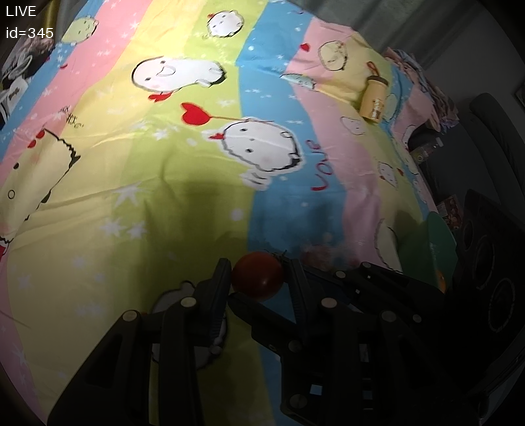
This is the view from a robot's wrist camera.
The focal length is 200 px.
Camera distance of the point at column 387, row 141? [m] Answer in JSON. {"answer_m": 0.488}
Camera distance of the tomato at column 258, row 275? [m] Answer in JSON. {"answer_m": 0.114}
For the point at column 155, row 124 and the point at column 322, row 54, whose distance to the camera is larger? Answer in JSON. {"answer": "point at column 322, row 54"}
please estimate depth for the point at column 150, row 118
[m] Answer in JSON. {"answer_m": 0.171}
